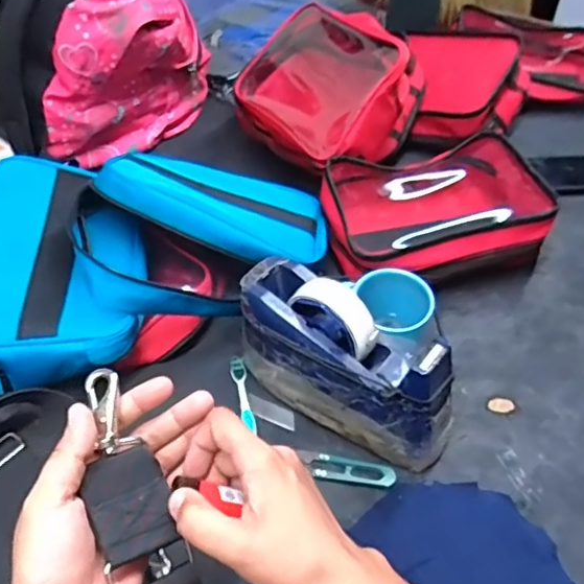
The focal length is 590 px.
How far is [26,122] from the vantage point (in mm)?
768

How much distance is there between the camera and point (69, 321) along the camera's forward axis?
0.527 metres

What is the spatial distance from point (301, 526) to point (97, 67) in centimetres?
61.8

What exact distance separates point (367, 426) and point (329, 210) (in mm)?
272

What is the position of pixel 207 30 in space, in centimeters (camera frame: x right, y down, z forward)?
(-15.3, -47.0, 108.4)

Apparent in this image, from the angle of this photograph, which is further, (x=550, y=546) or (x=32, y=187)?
(x=32, y=187)

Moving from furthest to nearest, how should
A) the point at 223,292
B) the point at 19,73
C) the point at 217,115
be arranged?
the point at 217,115 → the point at 19,73 → the point at 223,292

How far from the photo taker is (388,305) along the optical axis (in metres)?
0.604

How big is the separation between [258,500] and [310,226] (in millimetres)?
421

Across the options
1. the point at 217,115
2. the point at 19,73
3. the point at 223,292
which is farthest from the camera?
the point at 217,115

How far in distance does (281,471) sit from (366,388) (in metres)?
0.180

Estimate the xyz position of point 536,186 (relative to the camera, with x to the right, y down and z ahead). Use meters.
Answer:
(0.280, -0.120, 0.682)

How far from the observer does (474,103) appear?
2.677 feet

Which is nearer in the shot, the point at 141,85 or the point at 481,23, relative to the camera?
the point at 141,85

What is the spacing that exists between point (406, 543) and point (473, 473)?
9.6cm

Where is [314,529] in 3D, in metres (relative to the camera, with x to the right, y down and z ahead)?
(0.012, 0.127, 0.311)

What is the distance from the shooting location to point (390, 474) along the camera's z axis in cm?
50.5

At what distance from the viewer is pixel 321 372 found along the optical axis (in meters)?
0.510

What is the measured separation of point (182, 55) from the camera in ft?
2.699

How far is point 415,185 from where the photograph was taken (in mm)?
730

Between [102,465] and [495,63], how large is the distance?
2.528 feet

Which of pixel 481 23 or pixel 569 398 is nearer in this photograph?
pixel 569 398

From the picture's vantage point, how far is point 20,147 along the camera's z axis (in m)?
0.783
